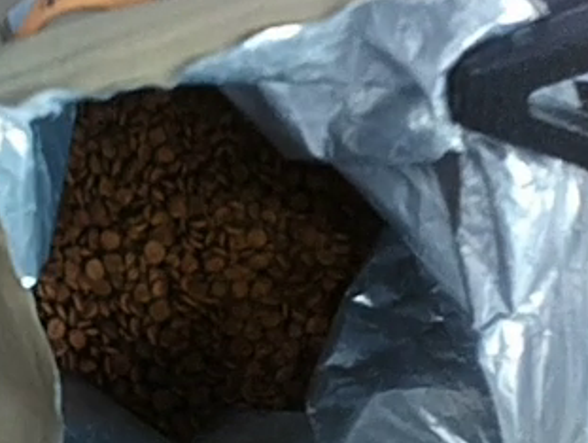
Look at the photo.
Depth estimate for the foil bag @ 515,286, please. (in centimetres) Roughly 14.8 centimetres from the viewpoint.
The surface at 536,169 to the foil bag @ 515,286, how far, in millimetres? approx 29 millimetres
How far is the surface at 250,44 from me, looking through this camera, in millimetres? I'd estimate 101 millimetres.
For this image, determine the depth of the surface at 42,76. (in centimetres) Around 9.5 centimetres.
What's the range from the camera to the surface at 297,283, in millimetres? Somewhere near 247 millimetres.
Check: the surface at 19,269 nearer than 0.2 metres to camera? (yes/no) Yes
